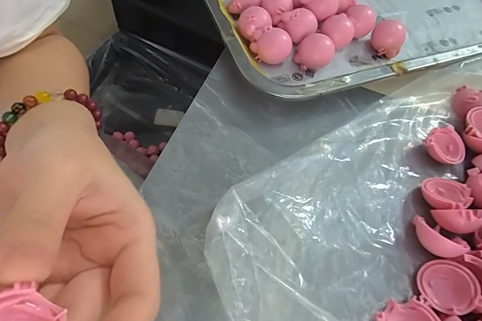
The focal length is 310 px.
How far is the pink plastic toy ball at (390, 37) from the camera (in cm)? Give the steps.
Edges: (388, 19), (388, 59)
Physical size ≈ 3.7 cm
Apparent size = 59 - 19 = 40 px
Distance = focal length * physical size / apparent size = 310 * 3.7 / 40 = 28.7 cm
